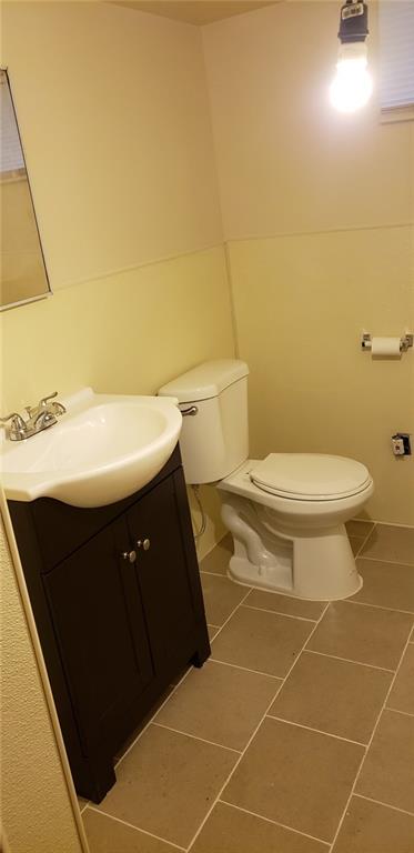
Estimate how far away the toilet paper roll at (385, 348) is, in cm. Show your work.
Edges: (370, 347), (400, 347)
True span ≈ 11.3 cm
Apparent span = 400 - 370 = 30 px
Focal length ≈ 680 px
Distance from the camera = focal length * true span / apparent span = 680 * 11.3 / 30 = 256.1 cm
